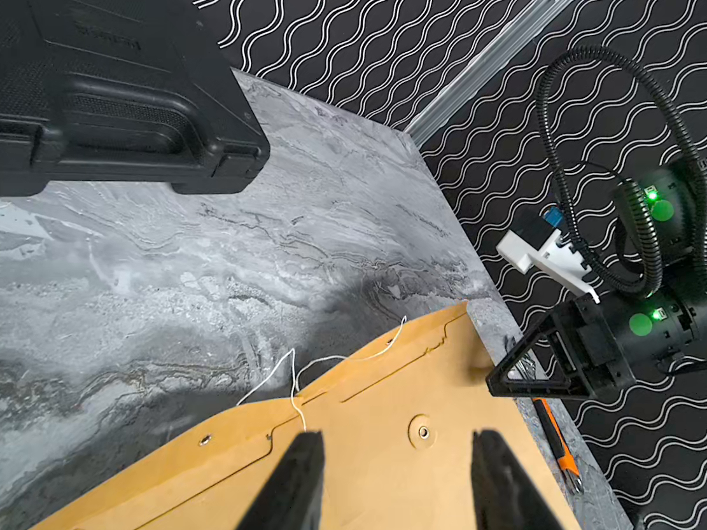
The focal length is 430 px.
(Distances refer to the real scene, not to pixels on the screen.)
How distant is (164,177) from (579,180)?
628mm

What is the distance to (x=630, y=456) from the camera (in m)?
0.642

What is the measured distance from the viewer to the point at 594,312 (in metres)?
0.300

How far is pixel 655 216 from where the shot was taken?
0.260m

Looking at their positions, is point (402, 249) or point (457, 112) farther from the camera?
point (457, 112)

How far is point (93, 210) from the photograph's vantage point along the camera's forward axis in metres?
0.317

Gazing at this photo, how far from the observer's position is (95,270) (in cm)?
29.9

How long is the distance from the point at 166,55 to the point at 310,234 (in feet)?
0.656

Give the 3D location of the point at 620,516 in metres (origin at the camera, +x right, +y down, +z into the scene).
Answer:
(0.384, 0.334, 0.609)

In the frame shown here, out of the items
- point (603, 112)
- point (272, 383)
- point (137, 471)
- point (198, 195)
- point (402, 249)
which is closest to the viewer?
point (137, 471)

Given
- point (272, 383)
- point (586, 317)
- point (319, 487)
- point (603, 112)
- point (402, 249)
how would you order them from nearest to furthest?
1. point (319, 487)
2. point (586, 317)
3. point (272, 383)
4. point (402, 249)
5. point (603, 112)

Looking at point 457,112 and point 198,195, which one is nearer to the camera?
point 198,195

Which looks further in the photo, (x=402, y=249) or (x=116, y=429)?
(x=402, y=249)

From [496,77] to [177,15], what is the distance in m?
0.602

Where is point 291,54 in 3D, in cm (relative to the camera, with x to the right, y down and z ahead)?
(-8.6, -27.9, 58.8)

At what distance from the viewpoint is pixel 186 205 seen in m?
0.373

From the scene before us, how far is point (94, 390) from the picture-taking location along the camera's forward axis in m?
0.267

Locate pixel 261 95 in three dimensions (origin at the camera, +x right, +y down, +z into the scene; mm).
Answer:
(-113, -201, 536)

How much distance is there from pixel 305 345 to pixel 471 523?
18.7cm

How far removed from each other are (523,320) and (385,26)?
20.42 inches

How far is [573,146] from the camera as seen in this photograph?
26.77 inches

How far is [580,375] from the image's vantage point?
312 millimetres

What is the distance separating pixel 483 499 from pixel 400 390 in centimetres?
28.2
